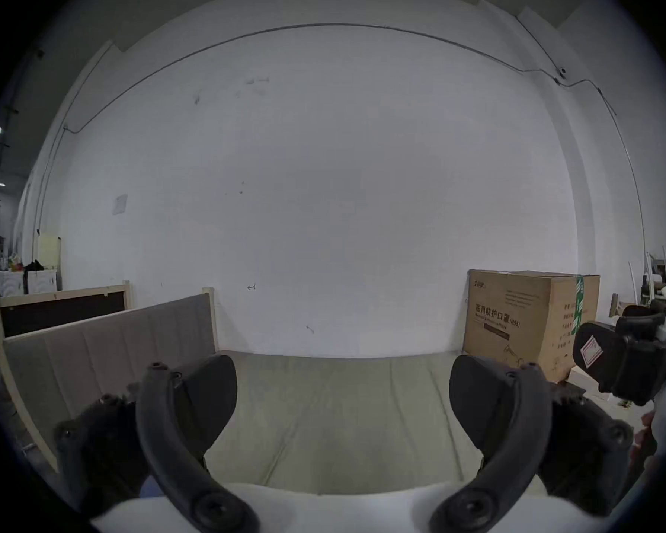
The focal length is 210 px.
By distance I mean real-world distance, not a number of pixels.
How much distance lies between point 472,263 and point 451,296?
9.46 inches

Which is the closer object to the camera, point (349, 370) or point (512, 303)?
point (512, 303)

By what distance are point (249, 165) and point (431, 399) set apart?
4.934ft

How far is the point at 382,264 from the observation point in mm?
1109

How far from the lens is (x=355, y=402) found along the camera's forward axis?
0.697 meters

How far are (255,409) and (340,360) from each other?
21.83 inches

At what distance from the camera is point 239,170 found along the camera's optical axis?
112.2 cm

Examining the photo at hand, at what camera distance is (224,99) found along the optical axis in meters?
1.107

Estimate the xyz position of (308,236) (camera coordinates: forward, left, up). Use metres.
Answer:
(1.120, 0.133, 0.158)

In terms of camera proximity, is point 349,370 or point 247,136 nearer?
point 349,370

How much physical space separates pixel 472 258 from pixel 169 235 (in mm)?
1937

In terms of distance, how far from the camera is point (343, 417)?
61.1cm

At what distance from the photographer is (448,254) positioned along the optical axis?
3.577ft

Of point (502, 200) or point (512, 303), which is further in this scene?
point (502, 200)

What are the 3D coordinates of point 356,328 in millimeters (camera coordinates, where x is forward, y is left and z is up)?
(1122, -127, -340)

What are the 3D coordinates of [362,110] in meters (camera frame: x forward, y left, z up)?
(1.080, -0.177, 0.972)

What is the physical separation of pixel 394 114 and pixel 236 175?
105.3 centimetres

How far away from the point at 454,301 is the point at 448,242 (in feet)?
1.146

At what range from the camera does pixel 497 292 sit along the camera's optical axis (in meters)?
0.818

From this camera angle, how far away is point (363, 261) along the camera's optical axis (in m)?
1.112

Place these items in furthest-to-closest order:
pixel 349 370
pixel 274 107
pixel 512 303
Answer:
pixel 274 107 → pixel 349 370 → pixel 512 303

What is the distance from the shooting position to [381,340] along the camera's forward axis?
111.8cm

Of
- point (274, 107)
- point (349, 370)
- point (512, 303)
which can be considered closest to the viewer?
point (512, 303)
